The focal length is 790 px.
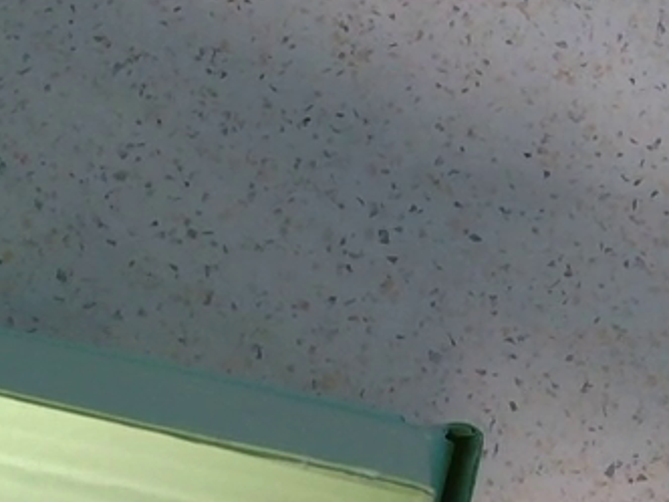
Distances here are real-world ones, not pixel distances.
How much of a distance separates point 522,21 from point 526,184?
0.056m

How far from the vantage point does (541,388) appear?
0.762ft

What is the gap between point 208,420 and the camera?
10.2 centimetres

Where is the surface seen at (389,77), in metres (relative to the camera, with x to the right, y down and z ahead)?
(0.018, -0.056, 0.257)

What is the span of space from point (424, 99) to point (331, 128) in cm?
3.1

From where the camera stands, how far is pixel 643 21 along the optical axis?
0.846ft

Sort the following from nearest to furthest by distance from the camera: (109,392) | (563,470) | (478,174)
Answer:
(109,392), (563,470), (478,174)

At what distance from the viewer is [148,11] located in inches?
10.42

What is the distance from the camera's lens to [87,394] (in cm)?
10.5

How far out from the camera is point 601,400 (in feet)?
0.757

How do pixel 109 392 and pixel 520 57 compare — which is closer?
pixel 109 392

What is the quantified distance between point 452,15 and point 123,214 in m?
0.123

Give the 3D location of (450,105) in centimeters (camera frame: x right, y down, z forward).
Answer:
(3.8, -4.6, 25.4)

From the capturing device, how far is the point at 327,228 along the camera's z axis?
24.6cm

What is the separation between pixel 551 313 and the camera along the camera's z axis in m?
0.237

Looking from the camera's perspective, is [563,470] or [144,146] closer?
[563,470]

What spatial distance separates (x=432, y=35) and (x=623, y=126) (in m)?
0.069

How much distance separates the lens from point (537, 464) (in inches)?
8.95

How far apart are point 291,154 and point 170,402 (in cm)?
15.5

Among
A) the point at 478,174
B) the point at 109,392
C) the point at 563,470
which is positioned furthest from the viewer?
the point at 478,174

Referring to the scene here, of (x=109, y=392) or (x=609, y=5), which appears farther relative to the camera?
(x=609, y=5)

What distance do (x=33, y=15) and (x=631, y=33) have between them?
19.5cm

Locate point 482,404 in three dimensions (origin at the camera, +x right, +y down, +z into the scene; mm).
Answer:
(45, 46, 232)
